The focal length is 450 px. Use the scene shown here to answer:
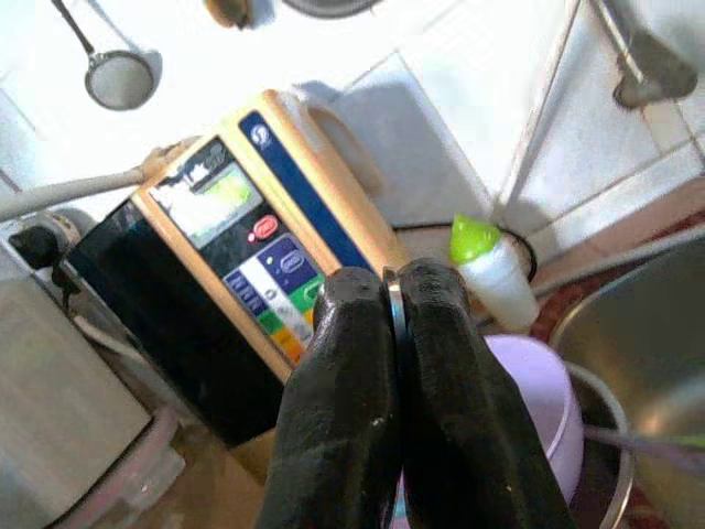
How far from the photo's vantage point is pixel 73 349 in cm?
29.7

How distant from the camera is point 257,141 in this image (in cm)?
31.2

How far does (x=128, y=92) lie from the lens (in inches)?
18.02

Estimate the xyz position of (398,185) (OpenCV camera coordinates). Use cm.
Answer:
(4.5, -8.1, 47.2)

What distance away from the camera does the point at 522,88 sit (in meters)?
0.43

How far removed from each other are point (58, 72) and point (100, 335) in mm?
318

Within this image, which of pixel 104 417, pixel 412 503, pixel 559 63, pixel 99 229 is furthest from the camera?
pixel 559 63

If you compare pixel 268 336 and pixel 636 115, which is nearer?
pixel 268 336

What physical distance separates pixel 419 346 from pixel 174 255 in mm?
313

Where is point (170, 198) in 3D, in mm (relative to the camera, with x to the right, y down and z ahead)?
(-138, -47, 329)

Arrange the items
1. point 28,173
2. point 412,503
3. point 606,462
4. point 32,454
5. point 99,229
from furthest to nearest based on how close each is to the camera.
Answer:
point 28,173 → point 99,229 → point 32,454 → point 606,462 → point 412,503

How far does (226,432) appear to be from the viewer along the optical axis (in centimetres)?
38.7

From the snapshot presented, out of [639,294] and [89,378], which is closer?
[89,378]

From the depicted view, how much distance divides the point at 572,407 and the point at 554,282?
8.85 inches

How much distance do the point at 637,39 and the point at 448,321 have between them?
0.40m

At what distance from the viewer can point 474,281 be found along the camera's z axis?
15.04 inches

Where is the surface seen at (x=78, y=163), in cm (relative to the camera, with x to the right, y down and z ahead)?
(-32.0, -11.4, 50.9)

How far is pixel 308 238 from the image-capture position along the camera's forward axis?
326 millimetres

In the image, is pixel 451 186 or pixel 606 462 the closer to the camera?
pixel 606 462

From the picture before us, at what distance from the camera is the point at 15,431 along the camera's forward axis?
243 mm

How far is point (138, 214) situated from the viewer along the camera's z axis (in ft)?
1.10

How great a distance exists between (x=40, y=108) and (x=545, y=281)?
1.907ft

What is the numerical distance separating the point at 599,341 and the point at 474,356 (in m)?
0.37
